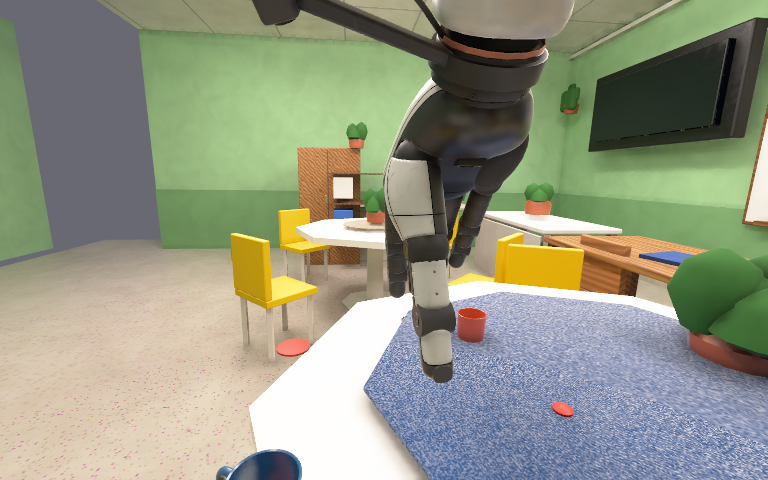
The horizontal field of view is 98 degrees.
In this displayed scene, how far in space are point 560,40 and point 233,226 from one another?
18.954 feet

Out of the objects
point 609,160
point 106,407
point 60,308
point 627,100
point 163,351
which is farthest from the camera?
point 609,160

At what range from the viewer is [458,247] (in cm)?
36.3

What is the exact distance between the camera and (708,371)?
759 millimetres

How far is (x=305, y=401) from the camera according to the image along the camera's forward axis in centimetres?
68.8

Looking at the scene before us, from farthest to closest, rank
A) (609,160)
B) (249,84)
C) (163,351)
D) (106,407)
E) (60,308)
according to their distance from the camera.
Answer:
1. (249,84)
2. (609,160)
3. (60,308)
4. (163,351)
5. (106,407)

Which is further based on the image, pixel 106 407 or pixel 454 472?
pixel 106 407

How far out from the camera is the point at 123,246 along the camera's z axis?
5488mm

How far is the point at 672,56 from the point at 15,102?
27.336ft

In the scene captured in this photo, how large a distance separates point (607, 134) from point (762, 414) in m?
4.552

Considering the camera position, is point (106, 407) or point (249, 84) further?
point (249, 84)

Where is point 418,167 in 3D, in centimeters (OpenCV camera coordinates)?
(2.3, -4.9, 22.6)

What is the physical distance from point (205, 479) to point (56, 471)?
62.1 centimetres

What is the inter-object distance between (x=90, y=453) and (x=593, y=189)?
5.915 meters

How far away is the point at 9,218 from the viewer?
4.622 meters

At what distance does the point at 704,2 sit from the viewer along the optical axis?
3.418 metres

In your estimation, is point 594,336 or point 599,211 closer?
point 594,336

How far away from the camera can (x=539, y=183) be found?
5.775 metres

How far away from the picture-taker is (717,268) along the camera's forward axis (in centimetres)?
77.4

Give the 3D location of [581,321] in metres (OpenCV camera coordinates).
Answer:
(0.604, 0.249, 1.016)

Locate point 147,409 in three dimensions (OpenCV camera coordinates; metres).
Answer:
(-1.221, 0.875, 1.717)

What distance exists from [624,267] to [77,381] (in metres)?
3.243

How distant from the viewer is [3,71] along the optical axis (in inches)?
179.15
